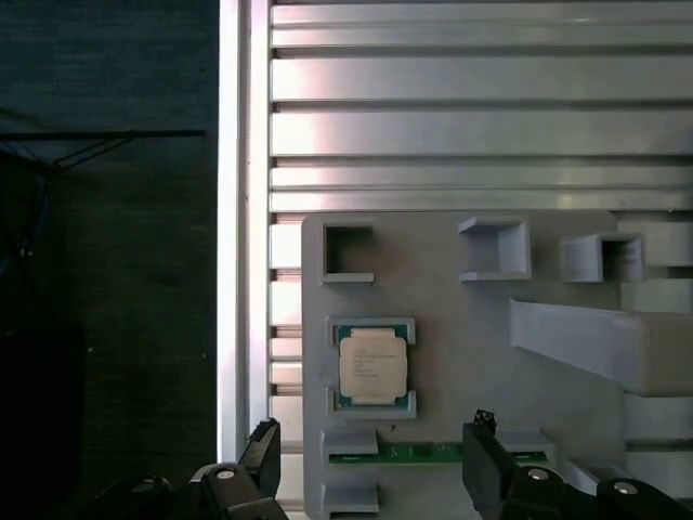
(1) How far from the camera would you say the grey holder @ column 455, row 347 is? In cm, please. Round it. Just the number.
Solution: 29
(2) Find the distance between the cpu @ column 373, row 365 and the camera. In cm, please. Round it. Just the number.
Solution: 28
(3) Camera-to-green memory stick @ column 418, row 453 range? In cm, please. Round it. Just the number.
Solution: 28
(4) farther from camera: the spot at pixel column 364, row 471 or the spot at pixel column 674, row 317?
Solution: spot at pixel column 364, row 471
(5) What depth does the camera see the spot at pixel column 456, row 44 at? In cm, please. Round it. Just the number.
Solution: 30
